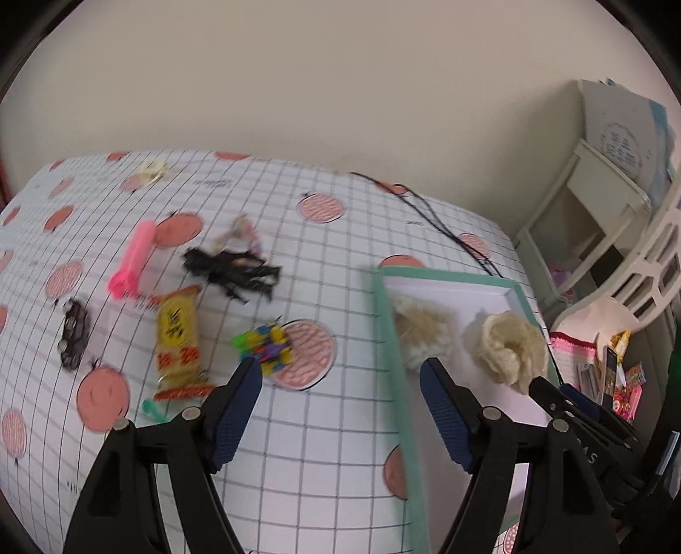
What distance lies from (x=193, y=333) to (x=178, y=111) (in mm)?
474

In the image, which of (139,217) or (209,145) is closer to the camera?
(139,217)

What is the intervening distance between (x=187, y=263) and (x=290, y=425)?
179 millimetres

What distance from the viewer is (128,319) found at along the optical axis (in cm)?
19.7

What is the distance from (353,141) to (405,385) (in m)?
0.422

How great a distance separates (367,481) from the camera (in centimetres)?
17.1

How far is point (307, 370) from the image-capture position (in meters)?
0.219

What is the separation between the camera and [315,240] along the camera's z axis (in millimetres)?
314

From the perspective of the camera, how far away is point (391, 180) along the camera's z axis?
48.2 cm

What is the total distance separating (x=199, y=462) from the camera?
0.169ft

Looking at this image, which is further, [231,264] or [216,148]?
[216,148]

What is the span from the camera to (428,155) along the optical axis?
0.432 meters

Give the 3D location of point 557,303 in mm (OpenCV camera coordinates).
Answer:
(429, 20, 381)

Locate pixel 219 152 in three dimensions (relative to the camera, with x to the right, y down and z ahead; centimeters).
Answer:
(-21.7, -25.4, 38.9)

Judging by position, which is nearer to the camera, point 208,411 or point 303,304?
point 208,411

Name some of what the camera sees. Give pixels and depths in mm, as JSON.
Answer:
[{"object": "tray", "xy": [392, 341], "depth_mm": 228}, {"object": "blurred toy", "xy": [268, 345], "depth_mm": 186}]

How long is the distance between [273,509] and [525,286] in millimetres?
477

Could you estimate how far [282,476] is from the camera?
0.529 feet
